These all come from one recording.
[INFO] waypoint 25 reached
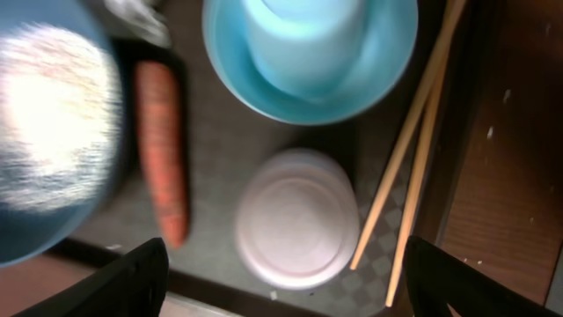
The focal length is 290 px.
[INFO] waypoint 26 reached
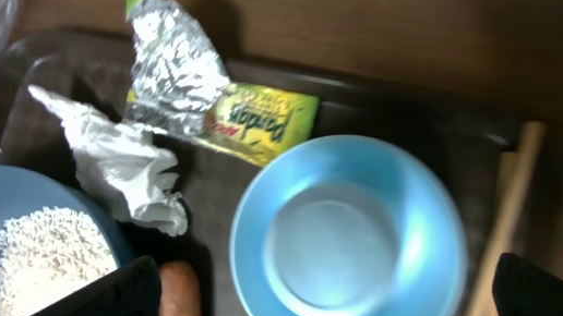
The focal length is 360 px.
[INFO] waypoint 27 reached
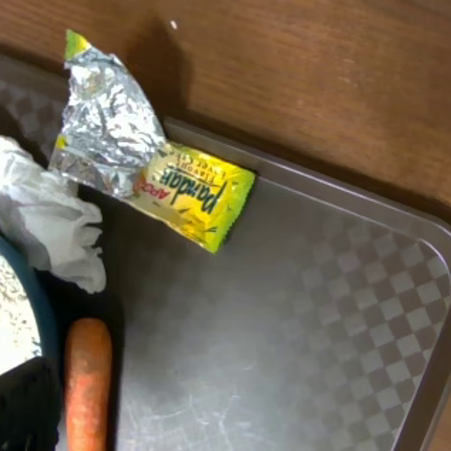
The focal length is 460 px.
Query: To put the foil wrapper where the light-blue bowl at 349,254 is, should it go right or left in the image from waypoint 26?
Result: right
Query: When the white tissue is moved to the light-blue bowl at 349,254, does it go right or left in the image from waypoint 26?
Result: right
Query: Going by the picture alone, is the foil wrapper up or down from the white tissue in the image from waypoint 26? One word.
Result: up
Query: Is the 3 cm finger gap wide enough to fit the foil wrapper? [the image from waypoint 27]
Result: nope
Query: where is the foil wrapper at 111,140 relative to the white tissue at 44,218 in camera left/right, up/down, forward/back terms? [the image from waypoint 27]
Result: 4.2 cm right, 4.9 cm up, 0.1 cm forward
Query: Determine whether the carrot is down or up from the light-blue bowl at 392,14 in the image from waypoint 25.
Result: down
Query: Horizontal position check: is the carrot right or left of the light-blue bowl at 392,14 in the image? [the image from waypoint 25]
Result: left
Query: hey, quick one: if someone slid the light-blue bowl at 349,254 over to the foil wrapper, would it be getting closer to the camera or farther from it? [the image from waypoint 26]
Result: farther
